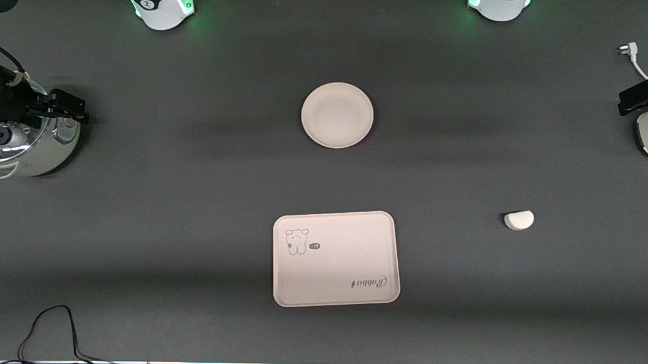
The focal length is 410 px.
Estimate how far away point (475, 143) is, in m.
1.096
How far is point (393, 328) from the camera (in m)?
0.950
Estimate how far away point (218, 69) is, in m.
1.212
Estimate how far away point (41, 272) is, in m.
1.031
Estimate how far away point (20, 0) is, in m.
1.335
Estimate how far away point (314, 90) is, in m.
1.159
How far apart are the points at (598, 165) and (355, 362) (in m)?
0.788
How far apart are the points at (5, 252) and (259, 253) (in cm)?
66.2
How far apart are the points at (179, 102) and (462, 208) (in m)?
0.831
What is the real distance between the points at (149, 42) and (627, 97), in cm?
120.5
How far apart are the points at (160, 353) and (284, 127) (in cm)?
63.2
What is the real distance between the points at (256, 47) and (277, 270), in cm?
65.3
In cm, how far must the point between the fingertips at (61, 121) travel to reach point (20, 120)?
5.8
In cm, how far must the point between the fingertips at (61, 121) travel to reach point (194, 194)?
41.4
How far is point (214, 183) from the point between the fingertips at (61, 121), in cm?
43.0
